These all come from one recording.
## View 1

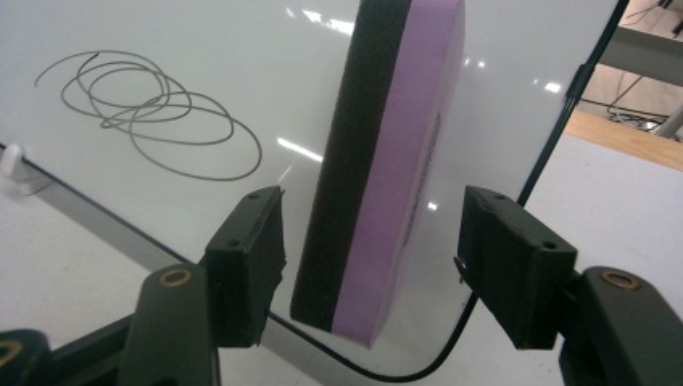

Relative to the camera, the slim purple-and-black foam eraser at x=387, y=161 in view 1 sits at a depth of 10 cm.
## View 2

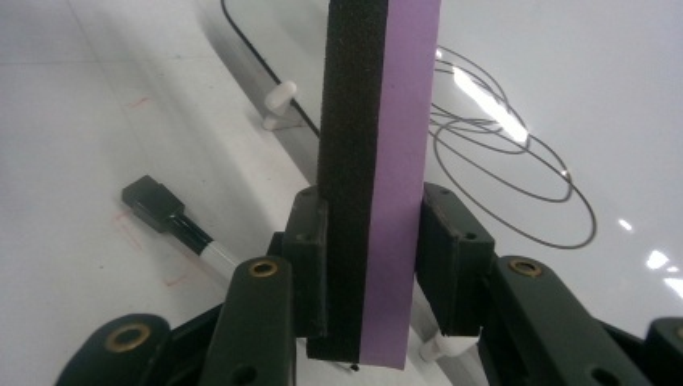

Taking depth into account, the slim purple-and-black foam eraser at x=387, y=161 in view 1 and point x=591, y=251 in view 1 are 23 cm apart.
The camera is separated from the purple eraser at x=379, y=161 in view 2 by 8 cm.
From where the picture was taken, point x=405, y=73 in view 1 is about 10 cm away.
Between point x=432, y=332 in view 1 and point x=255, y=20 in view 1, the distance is 16 cm.
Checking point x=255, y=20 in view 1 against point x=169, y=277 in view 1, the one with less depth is point x=169, y=277 in view 1.
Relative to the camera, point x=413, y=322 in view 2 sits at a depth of 19 cm.
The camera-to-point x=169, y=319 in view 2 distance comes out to 15 cm.
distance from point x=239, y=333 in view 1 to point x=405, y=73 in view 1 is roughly 8 cm
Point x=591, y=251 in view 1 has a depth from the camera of 25 cm.
